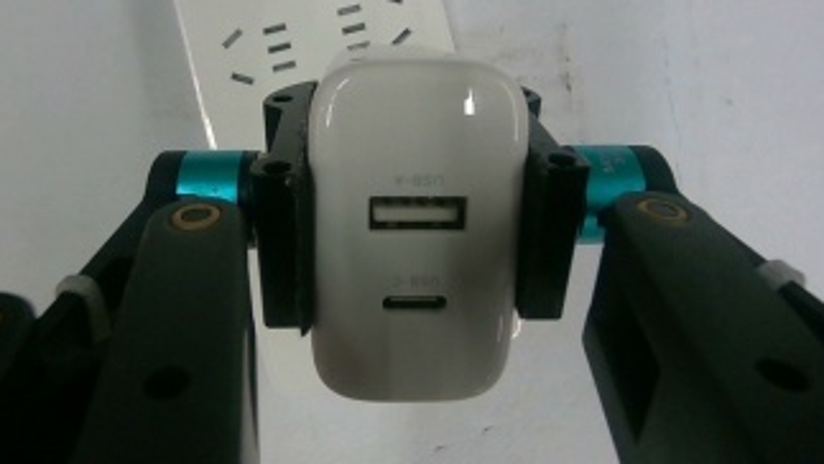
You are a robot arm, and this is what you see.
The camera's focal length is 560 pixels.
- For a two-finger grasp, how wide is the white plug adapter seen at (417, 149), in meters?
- The white plug adapter seen at (417, 149): about 0.032 meters.
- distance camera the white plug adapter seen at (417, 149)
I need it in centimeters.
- It's about 8.7 centimeters away.
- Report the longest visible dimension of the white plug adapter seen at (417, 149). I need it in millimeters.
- It comes to about 60 millimeters.
